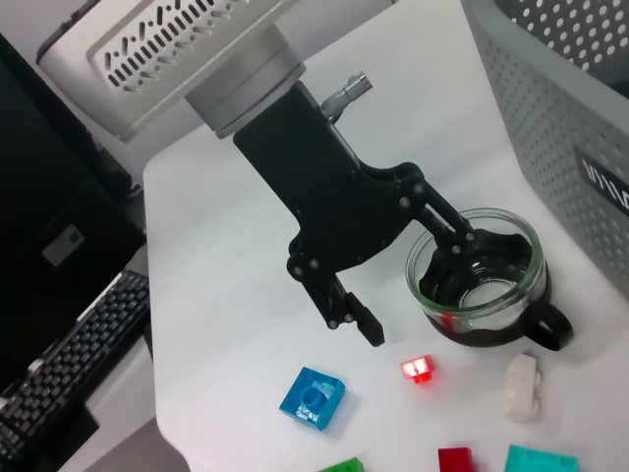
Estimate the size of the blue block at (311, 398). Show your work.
Physical size ≈ 3.1 cm
Edge pixels: (301, 420), (324, 375)
Size in the image = √((324 - 301)² + (420 - 375)²) = 51 px
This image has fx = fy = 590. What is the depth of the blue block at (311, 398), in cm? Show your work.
Depth = focal length × physical size / size in the image = 590 × 3.1 / 51 = 35.9 cm
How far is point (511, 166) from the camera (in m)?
0.432
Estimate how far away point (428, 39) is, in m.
0.605
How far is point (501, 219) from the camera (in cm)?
35.4
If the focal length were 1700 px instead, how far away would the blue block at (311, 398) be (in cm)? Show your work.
Depth = focal length × physical size / size in the image = 1700 × 3.1 / 51 = 103.3 cm
